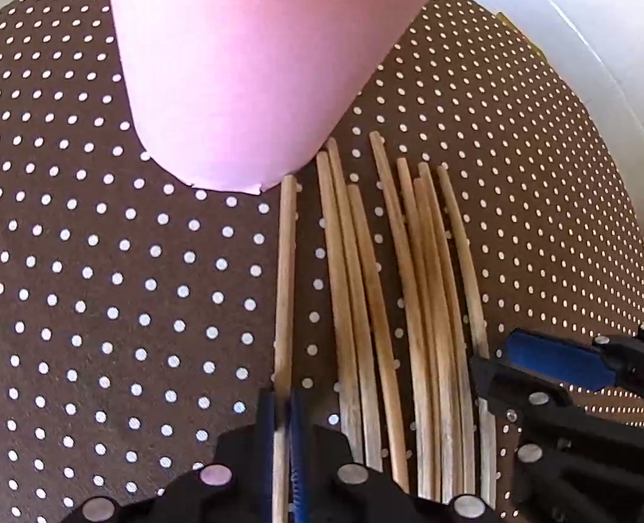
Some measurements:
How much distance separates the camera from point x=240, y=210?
13.5 cm

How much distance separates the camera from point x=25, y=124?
11.1 cm

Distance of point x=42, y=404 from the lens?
9.5 cm

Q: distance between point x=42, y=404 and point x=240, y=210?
10.0 cm

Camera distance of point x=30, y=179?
10.9 cm

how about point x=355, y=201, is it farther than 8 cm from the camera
yes

